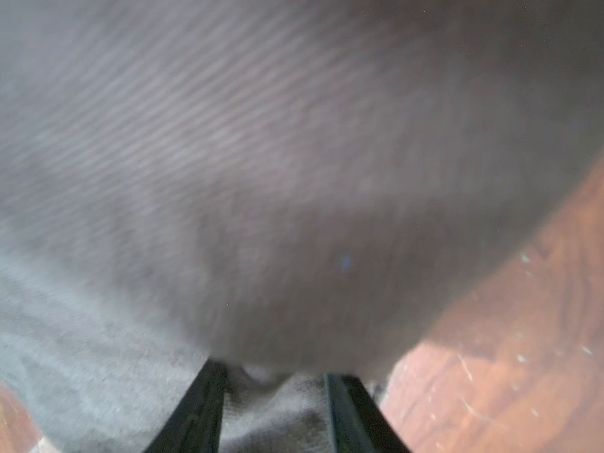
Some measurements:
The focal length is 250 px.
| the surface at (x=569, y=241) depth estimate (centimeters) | 8 |
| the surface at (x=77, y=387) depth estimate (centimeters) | 10 |
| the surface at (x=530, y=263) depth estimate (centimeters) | 9 |
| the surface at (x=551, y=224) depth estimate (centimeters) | 8 |
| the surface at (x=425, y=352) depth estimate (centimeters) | 10 |
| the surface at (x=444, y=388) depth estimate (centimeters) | 11 |
